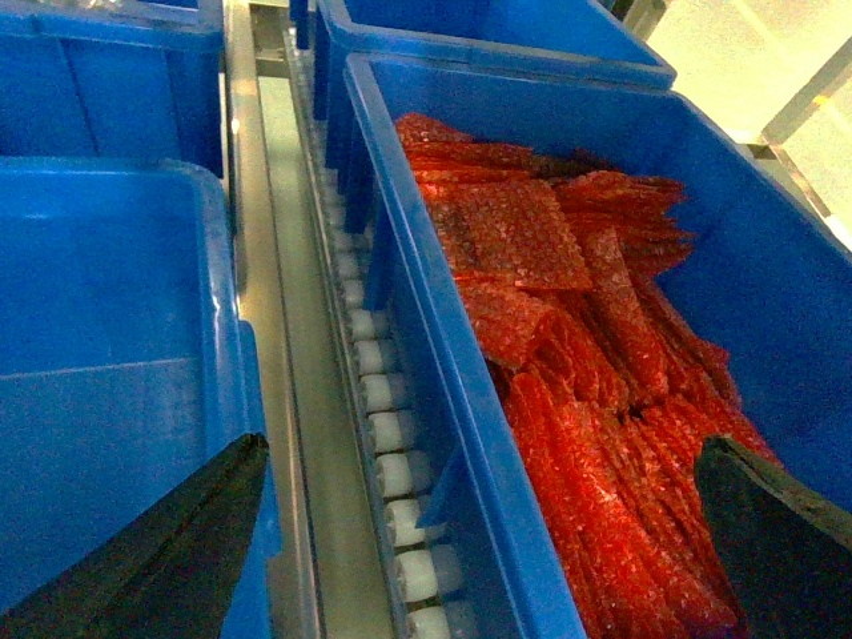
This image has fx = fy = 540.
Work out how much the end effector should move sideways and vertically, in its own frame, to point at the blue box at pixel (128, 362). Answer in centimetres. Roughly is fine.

22 to the left; 13 down

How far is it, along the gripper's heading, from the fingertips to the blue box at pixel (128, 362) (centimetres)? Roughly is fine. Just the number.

22

